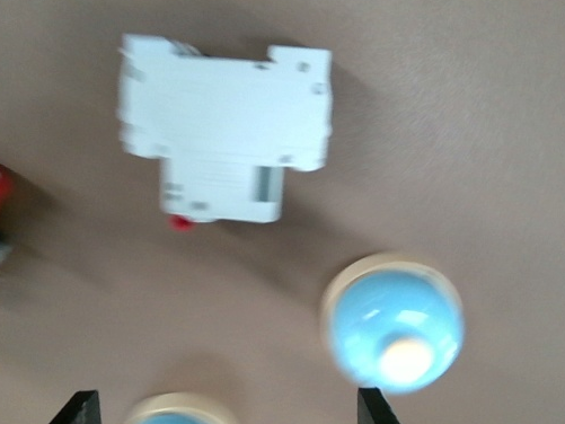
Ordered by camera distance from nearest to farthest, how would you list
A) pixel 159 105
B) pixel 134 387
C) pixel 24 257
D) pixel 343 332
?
pixel 159 105 → pixel 343 332 → pixel 24 257 → pixel 134 387

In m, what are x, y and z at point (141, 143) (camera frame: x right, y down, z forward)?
(-0.055, -0.027, 0.170)

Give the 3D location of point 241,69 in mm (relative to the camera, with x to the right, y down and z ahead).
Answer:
(-15, -51, 159)

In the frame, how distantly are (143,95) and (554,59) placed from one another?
0.537 ft

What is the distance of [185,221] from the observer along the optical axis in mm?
191

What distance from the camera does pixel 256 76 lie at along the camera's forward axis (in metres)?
0.160

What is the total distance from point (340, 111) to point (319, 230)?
56 millimetres

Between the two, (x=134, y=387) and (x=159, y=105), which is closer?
(x=159, y=105)

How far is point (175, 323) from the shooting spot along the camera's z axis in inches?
9.09

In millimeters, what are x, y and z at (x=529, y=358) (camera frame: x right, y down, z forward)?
(127, 75, 227)

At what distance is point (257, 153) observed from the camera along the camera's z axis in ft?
0.554

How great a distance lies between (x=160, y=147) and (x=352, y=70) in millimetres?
86

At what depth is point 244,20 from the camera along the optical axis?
18.4cm

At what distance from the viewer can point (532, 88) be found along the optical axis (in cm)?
18.8

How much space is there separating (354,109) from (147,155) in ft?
0.295

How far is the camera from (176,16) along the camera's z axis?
18.5 cm

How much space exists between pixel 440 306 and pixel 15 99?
0.700 ft

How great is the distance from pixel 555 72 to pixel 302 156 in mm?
110

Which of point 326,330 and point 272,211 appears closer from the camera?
point 272,211

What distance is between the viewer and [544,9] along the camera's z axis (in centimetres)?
17.9

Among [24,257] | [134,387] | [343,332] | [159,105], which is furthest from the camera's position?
[134,387]

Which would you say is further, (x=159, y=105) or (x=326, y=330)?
(x=326, y=330)

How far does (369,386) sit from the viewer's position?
197 mm
